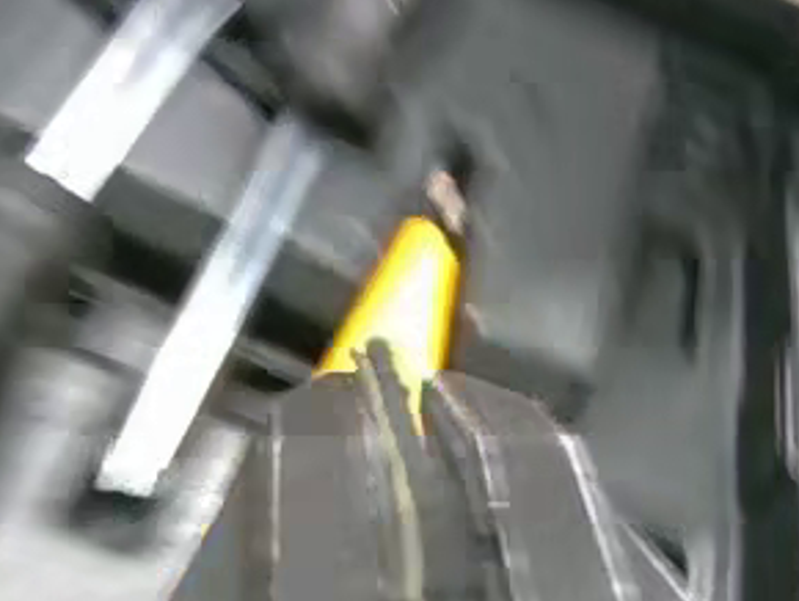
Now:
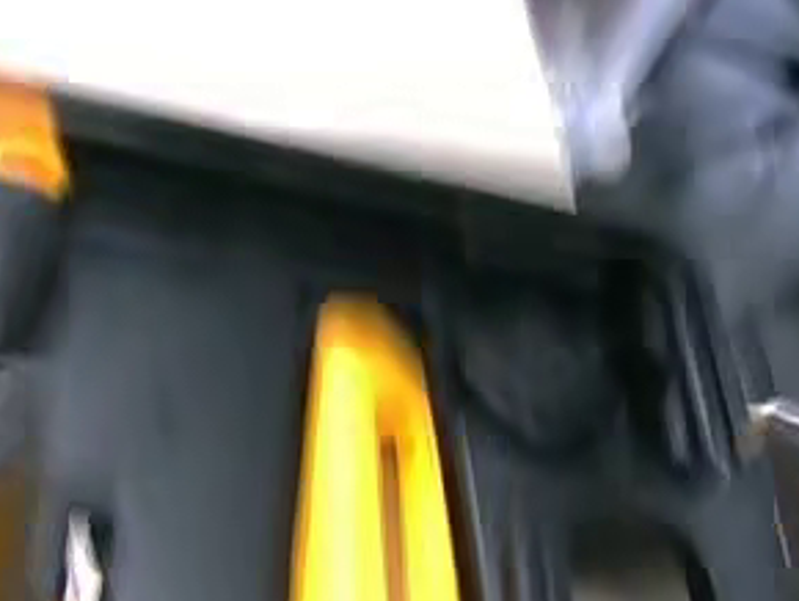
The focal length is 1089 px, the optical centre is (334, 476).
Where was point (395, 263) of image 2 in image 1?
[748, 69]
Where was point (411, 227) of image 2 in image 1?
[767, 47]
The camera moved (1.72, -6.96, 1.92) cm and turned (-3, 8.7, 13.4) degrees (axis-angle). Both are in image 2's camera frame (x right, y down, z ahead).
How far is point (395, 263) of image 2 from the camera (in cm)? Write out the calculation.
Same point in image 1: (748, 69)
Lens distortion: small
Corrected for the turn = (748, 69) rotated by (3, -8.7, -13.4) degrees = (468, -45)
Shift in y = -45 − 263 = -308 px
Pixels from centre = -45 − 476 = -521 px
Depth = (focal length × move down − pixels from centre × move ahead) / shift = (1089 × (-6.96) − (-521) × 1.92) / (-308) = (-7579.44 − (-1000.32)) / (-308) = -6579.12 / (-308) = 21.4 cm
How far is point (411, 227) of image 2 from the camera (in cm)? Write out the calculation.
Same point in image 1: (767, 47)
Lens distortion: small
Corrected for the turn = (767, 47) rotated by (3, -8.7, -13.4) degrees = (481, -70)
Shift in y = -70 − 227 = -297 px
Pixels from centre = -70 − 476 = -546 px
Depth = (focal length × move down − pixels from centre × move ahead) / shift = (1089 × (-6.96) − (-546) × 1.92) / (-297) = (-7579.44 − (-1048.32)) / (-297) = -6531.12 / (-297) = 22.0 cm
